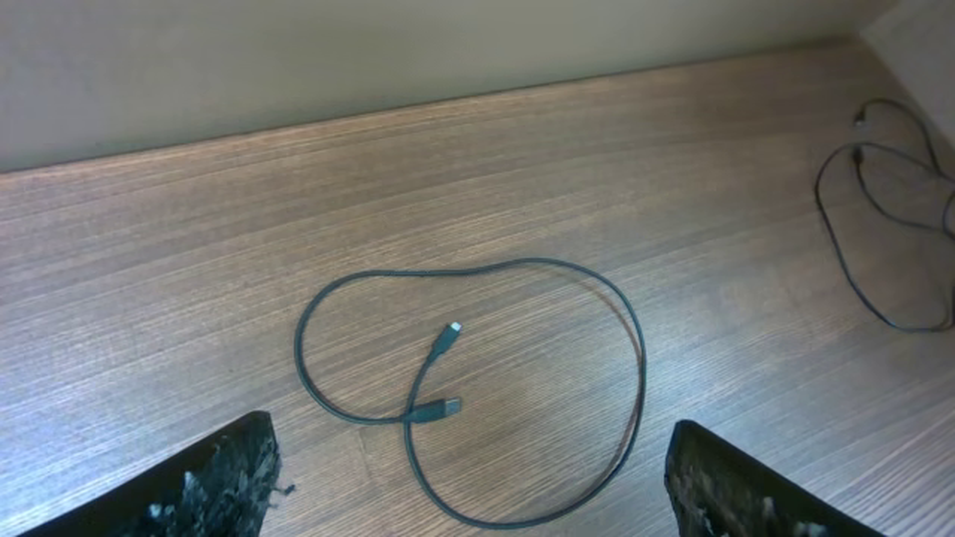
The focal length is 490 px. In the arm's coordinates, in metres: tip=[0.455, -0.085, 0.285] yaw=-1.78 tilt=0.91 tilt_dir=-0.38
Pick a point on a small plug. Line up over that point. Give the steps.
Small plug: at (439, 409)
Going straight down, the gripper lands at: (387, 480)
Offset right in the picture ≈ 0.035 m
Offset up in the picture ≈ 0.051 m
Picture right, in the arm's axes = (cos(yaw), sin(yaw)) = (cos(-1.78), sin(-1.78)) = (-0.208, -0.978)
Picture up, in the arm's axes = (-sin(yaw), cos(yaw)) = (0.978, -0.208)
Move = offset right * picture right + offset up * picture up = 0.035 * (-0.208, -0.978) + 0.051 * (0.978, -0.208) = (0.043, -0.045) m
New position = tip + move = (0.455, -0.085) + (0.043, -0.045) = (0.498, -0.130) m
Length of the move = sqrt(0.043^2 + (-0.045)^2) = 0.062 m
Lined up before the move (within 0.02 m)? 0.062 >= 0.02, so no
